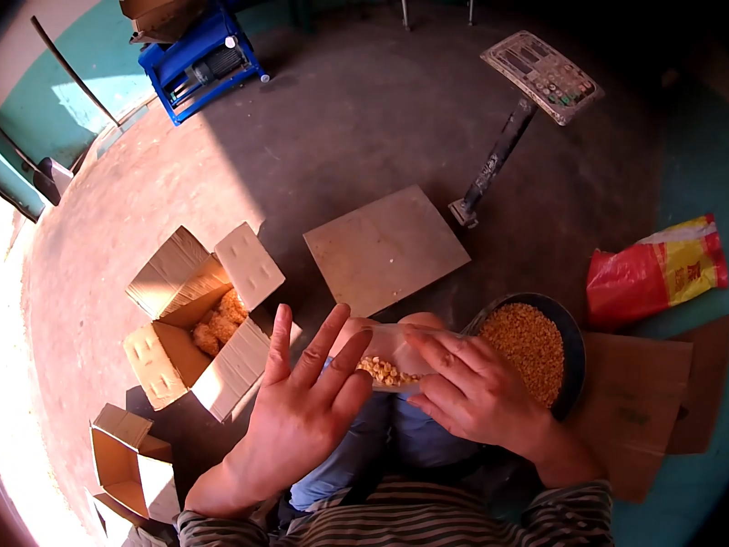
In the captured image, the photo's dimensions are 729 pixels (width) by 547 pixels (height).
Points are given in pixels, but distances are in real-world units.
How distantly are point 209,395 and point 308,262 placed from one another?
0.511 meters

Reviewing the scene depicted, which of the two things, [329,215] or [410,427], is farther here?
[329,215]

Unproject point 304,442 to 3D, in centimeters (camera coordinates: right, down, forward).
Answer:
(-4.3, 12.2, 17.3)

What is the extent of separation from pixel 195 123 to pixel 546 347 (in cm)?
187.8

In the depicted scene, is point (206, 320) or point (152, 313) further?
point (206, 320)

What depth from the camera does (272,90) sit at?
4.234 feet

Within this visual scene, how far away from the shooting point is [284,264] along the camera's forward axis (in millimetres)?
905

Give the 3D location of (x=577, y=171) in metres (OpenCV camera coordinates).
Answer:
(1.144, -0.536, 1.104)

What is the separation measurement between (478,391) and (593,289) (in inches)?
42.57

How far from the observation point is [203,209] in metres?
1.003

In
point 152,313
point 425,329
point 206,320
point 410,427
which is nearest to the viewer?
point 425,329

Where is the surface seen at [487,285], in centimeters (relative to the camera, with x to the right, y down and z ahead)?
(43.6, 4.3, 93.0)

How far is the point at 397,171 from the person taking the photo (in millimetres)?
1034

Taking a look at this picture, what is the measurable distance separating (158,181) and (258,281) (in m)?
0.981

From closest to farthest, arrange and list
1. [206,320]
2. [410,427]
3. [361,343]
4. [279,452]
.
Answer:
[279,452] < [361,343] < [410,427] < [206,320]

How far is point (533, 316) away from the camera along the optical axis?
575 mm

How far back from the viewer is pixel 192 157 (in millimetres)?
1106

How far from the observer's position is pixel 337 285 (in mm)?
793

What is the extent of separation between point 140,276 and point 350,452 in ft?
2.201

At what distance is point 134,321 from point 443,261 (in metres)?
1.218

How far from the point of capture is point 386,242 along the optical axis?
2.770ft

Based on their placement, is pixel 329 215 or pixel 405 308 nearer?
pixel 405 308

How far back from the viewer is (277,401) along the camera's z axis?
0.185 m
